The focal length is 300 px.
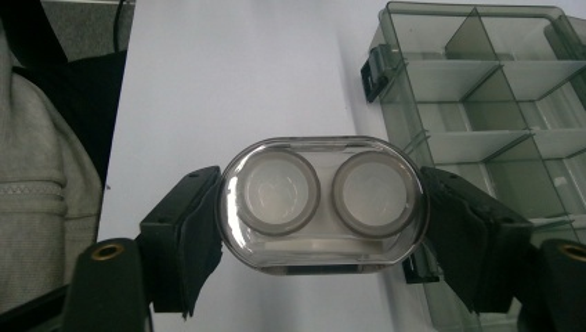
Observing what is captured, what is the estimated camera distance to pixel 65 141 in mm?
247

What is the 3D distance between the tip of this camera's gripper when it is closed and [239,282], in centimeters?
8.1

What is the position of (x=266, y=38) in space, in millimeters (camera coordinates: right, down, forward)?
(-20, -96, 225)

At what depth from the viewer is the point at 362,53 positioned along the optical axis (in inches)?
9.04

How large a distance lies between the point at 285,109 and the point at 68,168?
0.18 meters

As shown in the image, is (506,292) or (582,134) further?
(582,134)

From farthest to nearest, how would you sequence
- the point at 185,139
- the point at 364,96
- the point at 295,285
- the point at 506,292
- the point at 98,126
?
the point at 98,126, the point at 364,96, the point at 185,139, the point at 295,285, the point at 506,292

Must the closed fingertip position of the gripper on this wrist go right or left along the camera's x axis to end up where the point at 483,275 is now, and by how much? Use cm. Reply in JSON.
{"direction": "right", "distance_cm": 3.2}

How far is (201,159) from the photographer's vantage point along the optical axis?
0.599 feet

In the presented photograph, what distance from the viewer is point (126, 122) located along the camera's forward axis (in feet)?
0.61

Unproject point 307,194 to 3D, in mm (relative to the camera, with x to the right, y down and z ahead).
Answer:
(4, 7, 78)

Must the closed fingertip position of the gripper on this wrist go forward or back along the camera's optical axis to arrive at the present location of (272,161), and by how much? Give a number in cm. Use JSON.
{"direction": "back", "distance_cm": 3.3}

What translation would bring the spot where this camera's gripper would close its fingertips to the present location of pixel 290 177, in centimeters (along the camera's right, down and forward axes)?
(-0.9, -0.3, -3.4)

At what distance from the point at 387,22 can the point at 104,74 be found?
0.28 metres

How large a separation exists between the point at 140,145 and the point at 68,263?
0.11m

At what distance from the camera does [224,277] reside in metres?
0.16

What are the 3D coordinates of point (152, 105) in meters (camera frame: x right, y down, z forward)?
(-0.090, -0.039, 0.193)

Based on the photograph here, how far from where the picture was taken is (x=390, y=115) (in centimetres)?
19.3

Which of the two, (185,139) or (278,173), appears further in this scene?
(185,139)

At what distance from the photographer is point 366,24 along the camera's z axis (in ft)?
0.80

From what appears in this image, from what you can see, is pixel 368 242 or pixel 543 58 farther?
pixel 543 58

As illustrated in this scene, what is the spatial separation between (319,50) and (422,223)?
0.587 feet

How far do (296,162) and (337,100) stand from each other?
0.466ft

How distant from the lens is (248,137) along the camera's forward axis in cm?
19.1

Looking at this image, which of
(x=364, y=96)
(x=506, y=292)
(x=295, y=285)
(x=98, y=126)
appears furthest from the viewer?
(x=98, y=126)

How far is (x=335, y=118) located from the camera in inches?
8.04

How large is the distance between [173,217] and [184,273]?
0.040 ft
